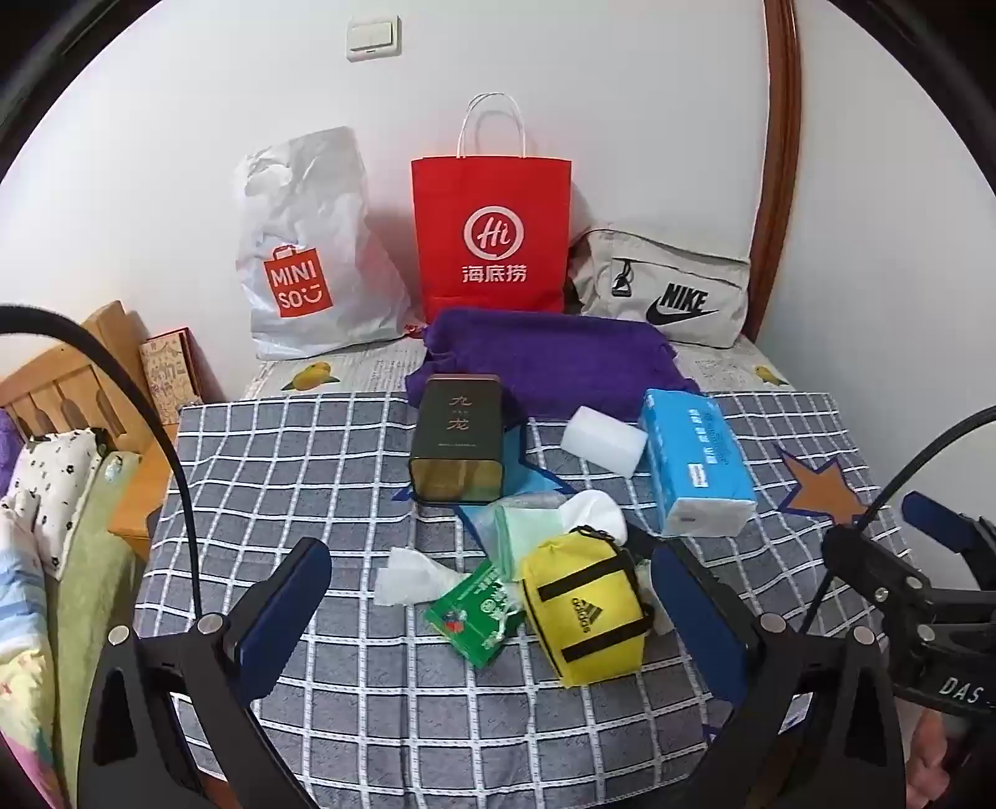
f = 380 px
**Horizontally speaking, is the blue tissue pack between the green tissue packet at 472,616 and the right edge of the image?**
Yes

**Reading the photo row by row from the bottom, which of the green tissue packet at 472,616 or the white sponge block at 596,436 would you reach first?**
The green tissue packet

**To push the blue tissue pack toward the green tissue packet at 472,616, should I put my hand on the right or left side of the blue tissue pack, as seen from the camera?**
Right

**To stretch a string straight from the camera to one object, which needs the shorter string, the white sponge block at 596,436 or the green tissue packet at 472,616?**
The green tissue packet

